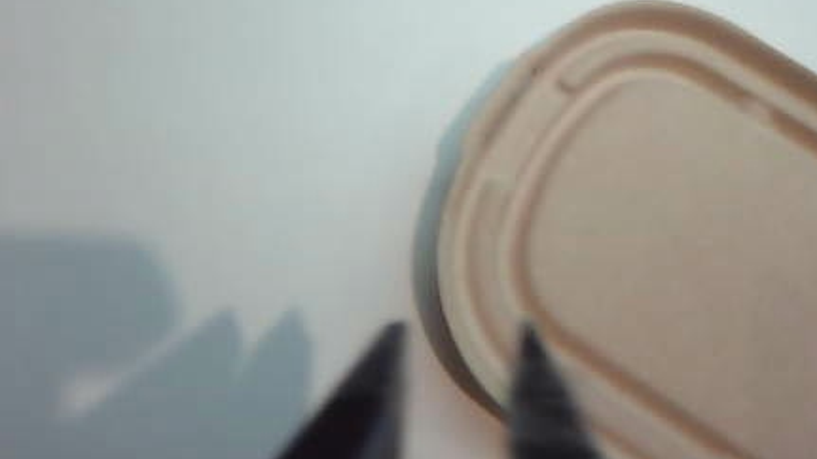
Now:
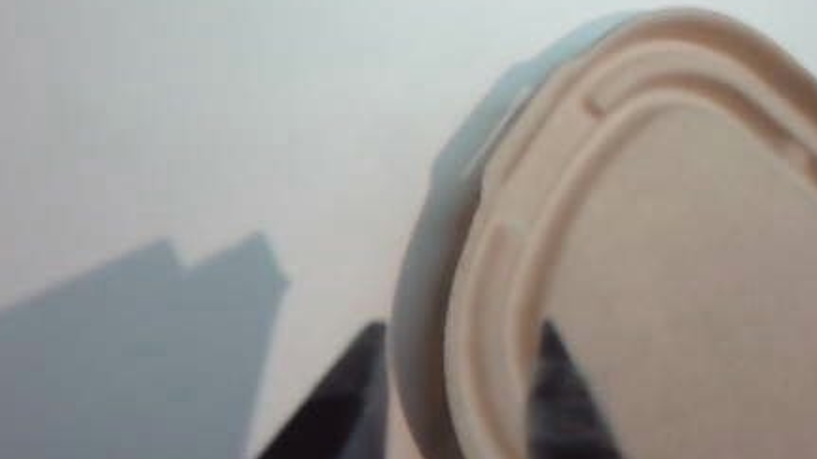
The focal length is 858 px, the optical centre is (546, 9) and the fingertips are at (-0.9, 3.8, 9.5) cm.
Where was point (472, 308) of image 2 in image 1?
[468, 245]
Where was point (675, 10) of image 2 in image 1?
[630, 2]
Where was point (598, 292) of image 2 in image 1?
[577, 228]
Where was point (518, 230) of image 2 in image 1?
[504, 185]
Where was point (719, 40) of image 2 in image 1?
[677, 25]
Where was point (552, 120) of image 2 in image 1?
[527, 99]
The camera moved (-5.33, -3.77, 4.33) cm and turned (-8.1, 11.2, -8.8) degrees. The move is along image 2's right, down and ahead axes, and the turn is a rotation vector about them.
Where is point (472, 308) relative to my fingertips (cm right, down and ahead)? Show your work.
Same point in image 1: (468, 245)
Lens distortion: small
With the camera's turn undone = (468, 245) rotated by (8.1, -11.2, 8.8) degrees = (272, 98)
Shift in y = 98 - 308 = -210 px
Pixels from centre = 98 - 9 = 89 px
Depth = (focal length × move down - pixels from centre × move ahead) / shift = (858 × (-3.77) - 89 × 4.33) / (-210) = (-3234.66 - 385.37) / (-210) = -3620.03 / (-210) = 17.2 cm
Right of the camera = (x - centre x) × depth / focal length = (472 - 546) × 17.2 / 858 = -1.5 cm
Down from the camera = (y - centre y) × depth / focal length = (308 - 9) × 17.2 / 858 = 6.0 cm
From the fingertips = (right, down, depth) - fingertips = (-1.5, 6.0, 17.2) - (-0.9, 3.8, 9.5) = (-0.6, 2.2, 7.7) cm
Between the fingers? no
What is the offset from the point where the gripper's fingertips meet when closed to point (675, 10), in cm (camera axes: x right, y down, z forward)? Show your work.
Same point in image 1: (630, 2)
Lens distortion: small
With the camera's turn undone = (630, 2) rotated by (8.1, -11.2, 8.8) degrees = (472, -120)
Shift in x = 472 - 675 = -203 px
Pixels from centre = 472 - 546 = -74 px
Depth = (focal length × move right - pixels from centre × move ahead) / shift = (858 × (-5.33) - (-74) × 4.33) / (-203) = (-4573.14 - (-320.42)) / (-203) = -4252.72 / (-203) = 20.9 cm
Right of the camera = (x - centre x) × depth / focal length = (675 - 546) × 20.9 / 858 = 3.1 cm
Down from the camera = (y - centre y) × depth / focal length = (10 - 9) × 20.9 / 858 = 0.0 cm
From the fingertips = (right, down, depth) - fingertips = (3.1, 0.0, 20.9) - (-0.9, 3.8, 9.5) = (4.0, -3.8, 11.4) cm
Between the fingers? no
